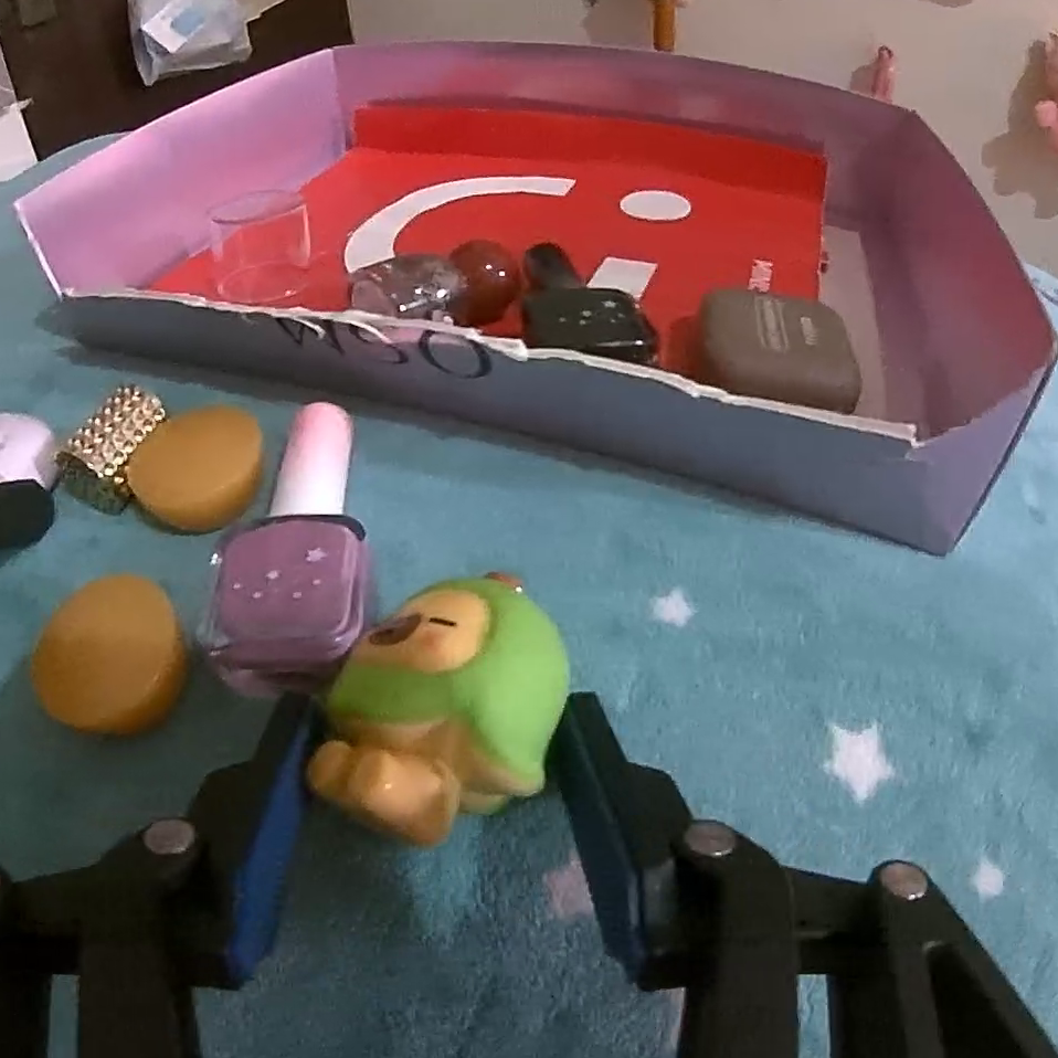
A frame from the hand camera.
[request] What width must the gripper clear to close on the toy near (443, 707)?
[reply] 3.4 centimetres or so.
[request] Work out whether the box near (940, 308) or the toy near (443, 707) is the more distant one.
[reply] The box sits farther back.
